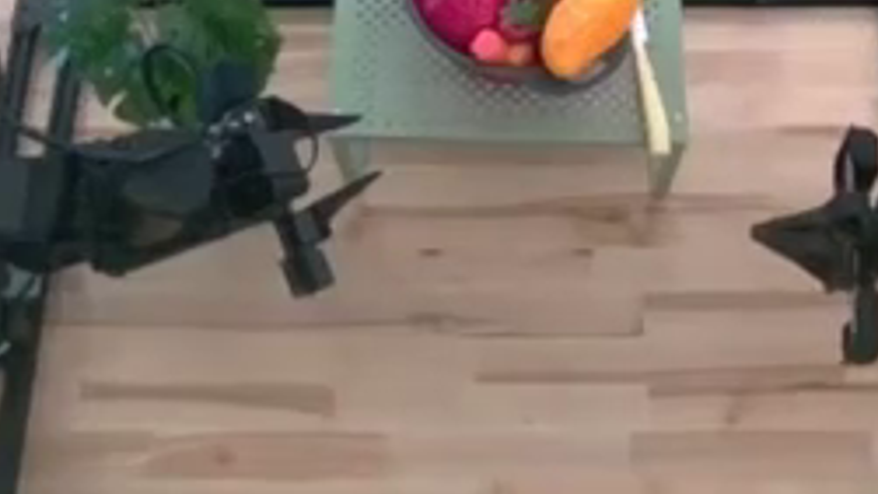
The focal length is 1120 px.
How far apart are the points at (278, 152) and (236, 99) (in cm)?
7.5
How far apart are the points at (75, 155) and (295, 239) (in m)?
0.168
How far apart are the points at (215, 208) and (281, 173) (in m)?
0.065
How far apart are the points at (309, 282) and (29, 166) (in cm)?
20.8
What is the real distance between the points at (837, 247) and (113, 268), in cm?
54.4
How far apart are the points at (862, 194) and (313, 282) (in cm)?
44.1
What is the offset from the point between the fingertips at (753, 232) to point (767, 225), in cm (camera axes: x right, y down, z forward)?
1.0, -0.6, -0.6
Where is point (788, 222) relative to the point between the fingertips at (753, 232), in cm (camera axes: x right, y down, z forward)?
2.6, -0.9, -0.8
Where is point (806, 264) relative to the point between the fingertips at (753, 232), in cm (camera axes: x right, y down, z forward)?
4.1, 2.5, -0.4
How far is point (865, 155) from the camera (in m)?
0.901
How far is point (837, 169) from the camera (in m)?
0.959
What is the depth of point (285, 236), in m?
0.828
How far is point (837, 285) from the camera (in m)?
0.883
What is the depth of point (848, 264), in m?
0.867
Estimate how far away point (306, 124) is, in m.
0.845
